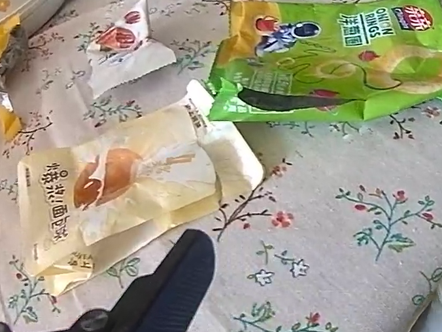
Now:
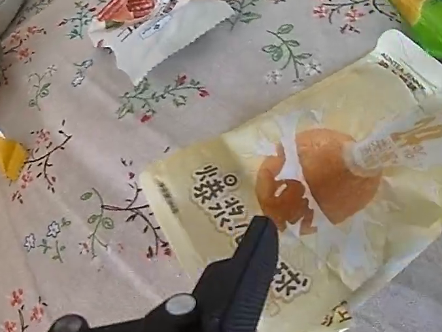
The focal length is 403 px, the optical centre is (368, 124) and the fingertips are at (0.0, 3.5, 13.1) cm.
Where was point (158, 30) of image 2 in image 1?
[121, 62]
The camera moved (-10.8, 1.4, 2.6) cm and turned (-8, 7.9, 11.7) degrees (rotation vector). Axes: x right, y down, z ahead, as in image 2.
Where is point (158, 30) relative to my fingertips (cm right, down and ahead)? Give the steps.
In image 1: (121, 62)
Lens distortion: too large to triangulate
Depth ~ 19.0 cm
Right of the camera ~ -11.2 cm
Down from the camera ~ -5.0 cm
Offset = (right, down, depth) - fingertips = (-11.2, -5.0, 19.0) - (0.0, 3.5, 13.1) = (-11.2, -8.5, 5.9) cm
Between the fingers? no
